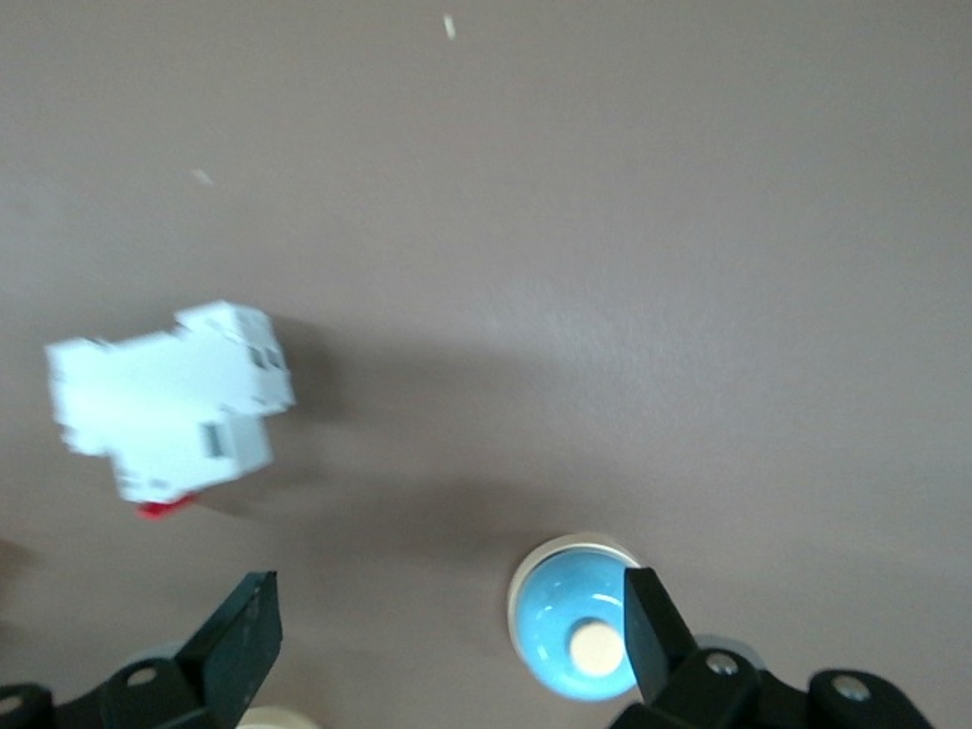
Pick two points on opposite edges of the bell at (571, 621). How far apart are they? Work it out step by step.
True size ≈ 6.2 cm
Edge pixels: (571, 697), (573, 535)
Apparent size = sqrt((573 - 571)^2 + (697 - 535)^2) = 162 px
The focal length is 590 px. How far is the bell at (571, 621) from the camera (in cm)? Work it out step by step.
Depth = focal length * true size / apparent size = 590 * 6.2 / 162 = 22.6 cm
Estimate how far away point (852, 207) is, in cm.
25.6
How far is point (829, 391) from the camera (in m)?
0.26
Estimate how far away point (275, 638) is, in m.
0.15
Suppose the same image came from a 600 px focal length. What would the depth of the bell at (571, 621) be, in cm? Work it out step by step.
Depth = focal length * true size / apparent size = 600 * 6.2 / 162 = 23.0 cm
